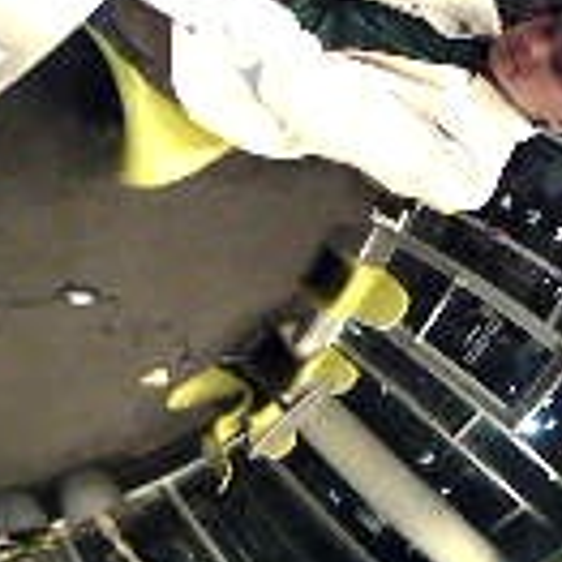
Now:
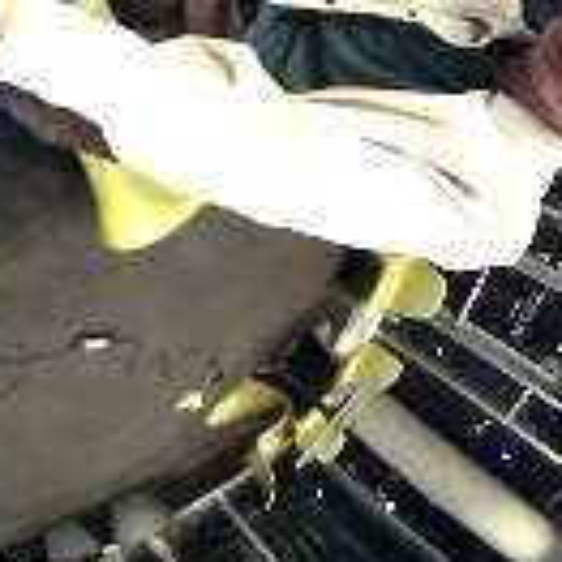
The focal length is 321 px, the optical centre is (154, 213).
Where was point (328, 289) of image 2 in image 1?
[297, 287]
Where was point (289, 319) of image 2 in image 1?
[258, 312]
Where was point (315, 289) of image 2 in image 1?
[285, 287]
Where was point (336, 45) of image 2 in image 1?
[357, 22]
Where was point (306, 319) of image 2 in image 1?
[273, 317]
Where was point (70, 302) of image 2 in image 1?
[63, 252]
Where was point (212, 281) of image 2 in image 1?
[196, 256]
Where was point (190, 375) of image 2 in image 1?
[161, 349]
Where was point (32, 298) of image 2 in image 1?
[29, 240]
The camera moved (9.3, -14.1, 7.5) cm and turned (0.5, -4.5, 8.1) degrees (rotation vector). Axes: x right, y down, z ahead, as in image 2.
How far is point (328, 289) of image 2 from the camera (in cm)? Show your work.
Same point in image 1: (297, 287)
Lens distortion: too large to triangulate
Estimated depth ~ 240.8 cm
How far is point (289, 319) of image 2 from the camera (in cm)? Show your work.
Same point in image 1: (258, 312)
Lens distortion: too large to triangulate
Estimated depth ~ 222.3 cm
